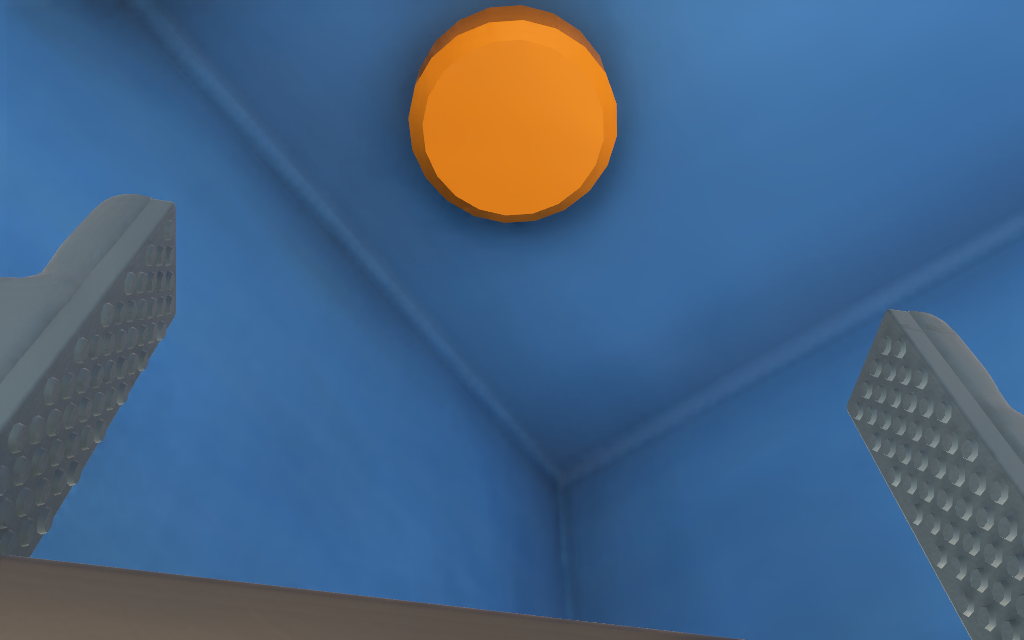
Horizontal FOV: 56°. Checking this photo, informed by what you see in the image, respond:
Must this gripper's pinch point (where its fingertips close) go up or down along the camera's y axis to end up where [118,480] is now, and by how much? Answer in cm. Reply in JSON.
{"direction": "down", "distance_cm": 2.8}

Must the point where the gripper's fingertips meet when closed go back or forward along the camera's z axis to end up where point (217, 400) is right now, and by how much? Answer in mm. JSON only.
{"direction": "forward", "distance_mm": 42}

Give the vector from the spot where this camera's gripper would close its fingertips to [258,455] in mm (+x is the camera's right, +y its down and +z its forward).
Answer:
(-55, 29, 44)

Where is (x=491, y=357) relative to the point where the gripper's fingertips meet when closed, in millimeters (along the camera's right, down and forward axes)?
(-10, 14, 161)

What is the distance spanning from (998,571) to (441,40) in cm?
19.2

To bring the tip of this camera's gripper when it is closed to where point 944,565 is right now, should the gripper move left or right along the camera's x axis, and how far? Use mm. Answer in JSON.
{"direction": "right", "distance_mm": 54}

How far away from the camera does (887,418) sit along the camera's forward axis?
14.6 cm

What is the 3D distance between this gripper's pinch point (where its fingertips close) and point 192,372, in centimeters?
7.9

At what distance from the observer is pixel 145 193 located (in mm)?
213

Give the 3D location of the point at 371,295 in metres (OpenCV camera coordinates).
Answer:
(-0.042, -0.007, 0.289)

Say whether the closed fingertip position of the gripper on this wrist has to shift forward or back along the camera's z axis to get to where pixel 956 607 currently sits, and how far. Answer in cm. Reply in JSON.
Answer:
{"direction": "back", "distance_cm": 3.0}

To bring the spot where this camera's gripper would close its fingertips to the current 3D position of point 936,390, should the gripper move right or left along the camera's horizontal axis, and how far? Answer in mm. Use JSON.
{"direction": "right", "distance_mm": 56}

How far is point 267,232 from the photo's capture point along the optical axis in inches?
9.96

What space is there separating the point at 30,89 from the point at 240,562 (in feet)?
0.349

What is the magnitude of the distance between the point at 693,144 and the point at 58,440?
8.26 inches

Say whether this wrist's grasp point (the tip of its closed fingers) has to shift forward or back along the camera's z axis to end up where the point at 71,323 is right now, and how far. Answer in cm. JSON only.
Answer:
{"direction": "back", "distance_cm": 4.2}

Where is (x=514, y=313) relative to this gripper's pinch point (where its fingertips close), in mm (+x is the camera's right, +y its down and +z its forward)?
(-2, -1, 153)

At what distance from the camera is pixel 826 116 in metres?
0.275

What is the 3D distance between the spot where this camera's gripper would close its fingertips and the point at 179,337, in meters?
0.083

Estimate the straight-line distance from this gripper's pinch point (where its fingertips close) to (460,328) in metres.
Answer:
0.157
